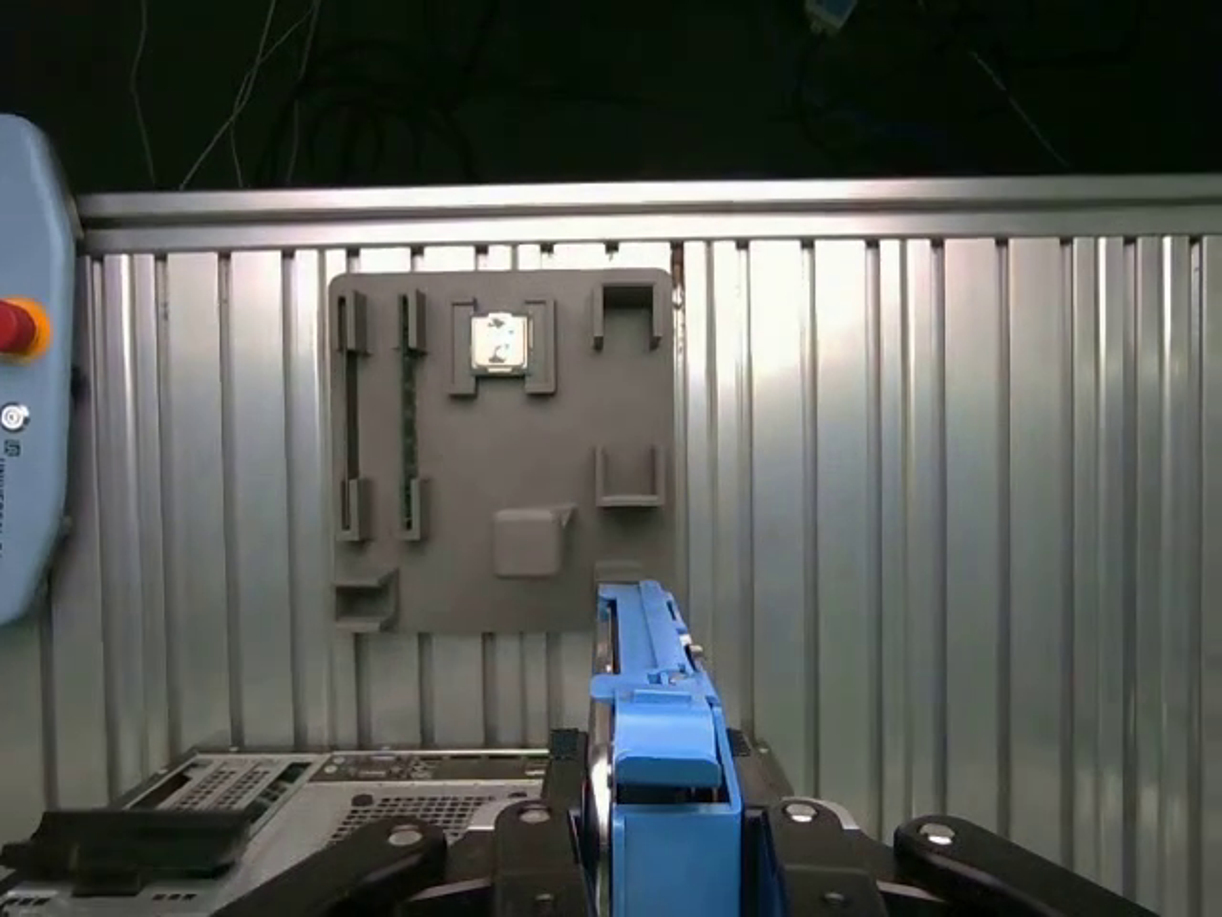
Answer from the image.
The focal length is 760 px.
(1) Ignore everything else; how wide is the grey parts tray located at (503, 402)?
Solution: roughly 20.3 cm
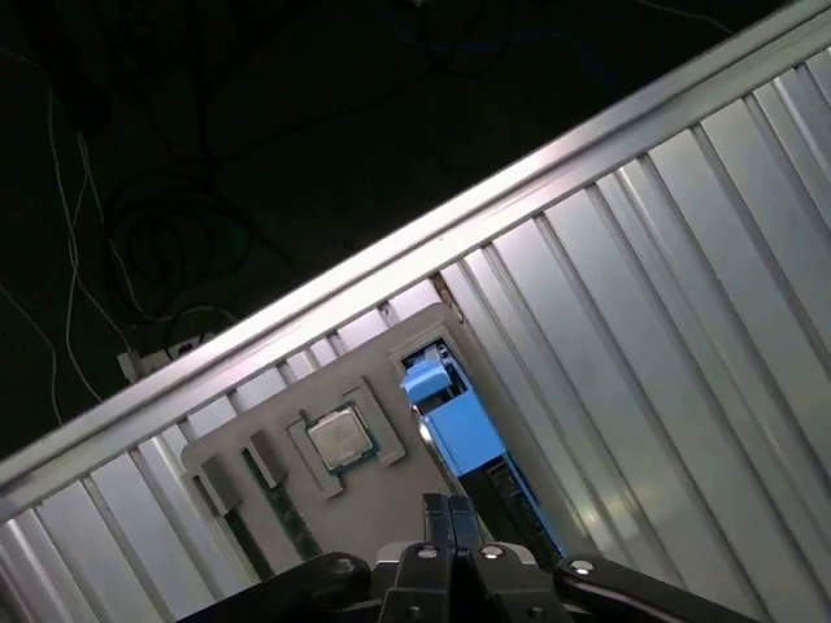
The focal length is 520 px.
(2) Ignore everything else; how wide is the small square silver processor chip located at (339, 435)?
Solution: roughly 3.4 cm
